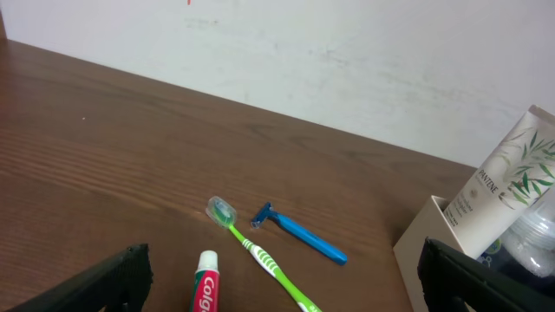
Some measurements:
The distance from the camera to the spot at (298, 238) comes out to 0.33 metres.
Relative to the camera, the spot at (400, 96) sits at a depth of 0.59 metres.
The spot at (96, 195) lies at a distance from the spot at (235, 273) of about 0.18 metres.
Comparing how far the spot at (215, 132) and the spot at (235, 273) are from the camera, the nearer is the spot at (235, 273).
The spot at (96, 195) has a depth from the camera of 0.30 metres.
The z-distance from the camera to the spot at (462, 17) is 0.50 metres.
Looking through the camera, the spot at (80, 223) is about 0.27 metres away.
